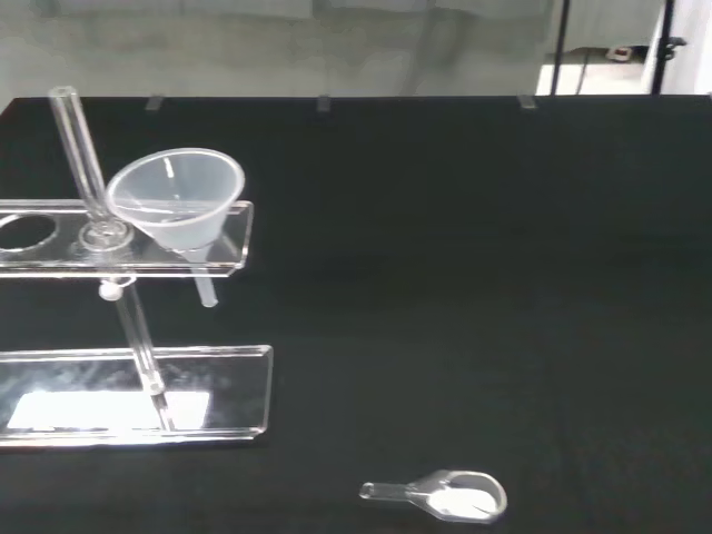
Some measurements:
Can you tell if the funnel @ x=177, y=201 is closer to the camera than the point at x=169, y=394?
Yes.
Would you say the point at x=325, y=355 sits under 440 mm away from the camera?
No.
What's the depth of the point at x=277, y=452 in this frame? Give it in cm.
About 55.1 cm.
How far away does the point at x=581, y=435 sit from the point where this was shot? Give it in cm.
About 56.7 cm.
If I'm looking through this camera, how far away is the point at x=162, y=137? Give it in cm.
About 93.3 cm.
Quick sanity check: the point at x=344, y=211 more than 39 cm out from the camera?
Yes.
